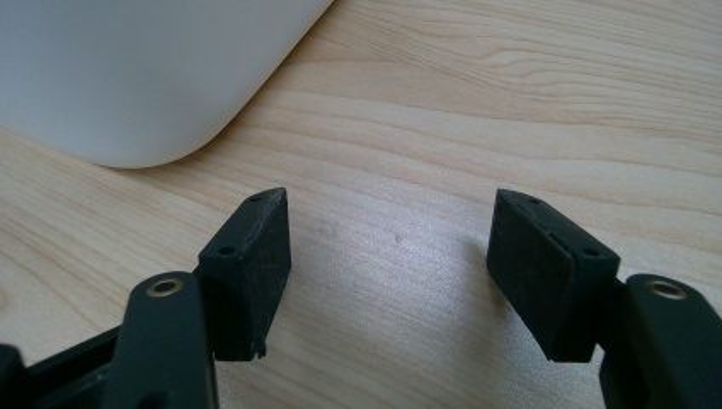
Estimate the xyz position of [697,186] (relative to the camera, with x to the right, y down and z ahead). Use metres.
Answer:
(0.110, -0.006, 0.120)

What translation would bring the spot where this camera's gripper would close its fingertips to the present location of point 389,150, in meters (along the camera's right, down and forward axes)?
(0.001, -0.025, 0.015)

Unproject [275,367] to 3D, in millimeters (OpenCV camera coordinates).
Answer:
(-22, 41, 93)

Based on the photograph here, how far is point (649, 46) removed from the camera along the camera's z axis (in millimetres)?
154

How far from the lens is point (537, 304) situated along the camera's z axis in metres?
0.072

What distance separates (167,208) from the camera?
4.55 inches

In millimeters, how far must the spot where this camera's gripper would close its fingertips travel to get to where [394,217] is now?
4

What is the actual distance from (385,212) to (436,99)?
0.170ft

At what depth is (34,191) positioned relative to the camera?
0.387 ft

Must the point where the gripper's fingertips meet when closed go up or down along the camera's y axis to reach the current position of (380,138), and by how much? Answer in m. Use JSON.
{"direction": "up", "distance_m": 0.029}

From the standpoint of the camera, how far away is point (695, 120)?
0.134 meters

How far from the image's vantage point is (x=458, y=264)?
107 millimetres

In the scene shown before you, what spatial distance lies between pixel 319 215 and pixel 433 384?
0.056 m

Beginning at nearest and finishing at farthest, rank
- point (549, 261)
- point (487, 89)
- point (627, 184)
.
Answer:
point (549, 261), point (627, 184), point (487, 89)

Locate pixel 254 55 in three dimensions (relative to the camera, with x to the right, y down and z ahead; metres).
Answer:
(-0.034, -0.047, 0.117)

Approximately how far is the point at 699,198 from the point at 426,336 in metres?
0.100

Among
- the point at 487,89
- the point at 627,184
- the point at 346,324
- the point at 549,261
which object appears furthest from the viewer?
the point at 487,89

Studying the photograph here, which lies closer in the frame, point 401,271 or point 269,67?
point 401,271

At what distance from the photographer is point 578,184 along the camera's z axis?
120 millimetres

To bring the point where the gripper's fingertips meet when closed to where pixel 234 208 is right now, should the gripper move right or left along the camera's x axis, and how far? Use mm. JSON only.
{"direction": "left", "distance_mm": 48}

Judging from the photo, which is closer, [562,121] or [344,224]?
[344,224]

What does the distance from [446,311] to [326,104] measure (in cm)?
8.3

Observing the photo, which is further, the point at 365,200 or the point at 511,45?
the point at 511,45

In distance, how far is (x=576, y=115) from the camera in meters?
0.135

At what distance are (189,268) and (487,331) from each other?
8.5cm

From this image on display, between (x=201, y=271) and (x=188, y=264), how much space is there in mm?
47

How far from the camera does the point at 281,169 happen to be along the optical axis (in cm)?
12.3
